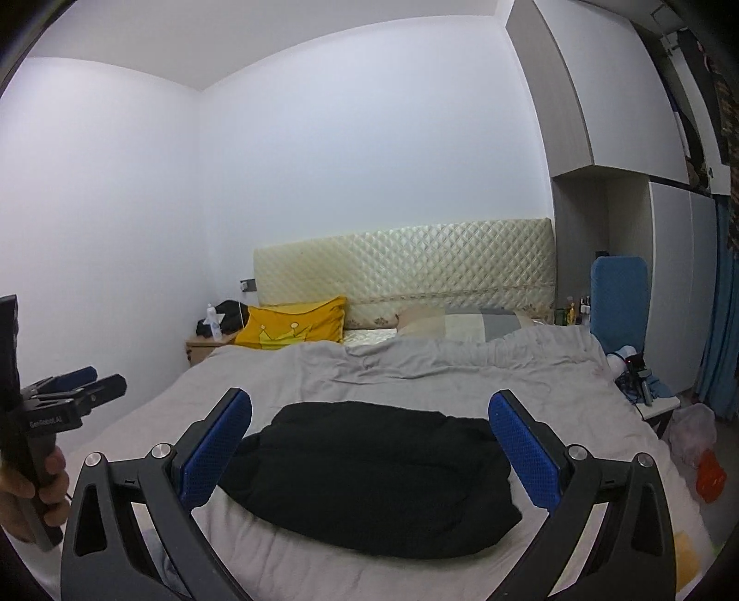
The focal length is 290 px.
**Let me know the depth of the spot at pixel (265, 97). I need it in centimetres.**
145.3 cm

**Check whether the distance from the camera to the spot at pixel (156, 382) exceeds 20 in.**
Yes

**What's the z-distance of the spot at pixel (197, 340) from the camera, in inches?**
63.4 in

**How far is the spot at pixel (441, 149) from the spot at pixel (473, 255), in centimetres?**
62.1 cm

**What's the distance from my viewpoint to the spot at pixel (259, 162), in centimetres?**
160.5 cm

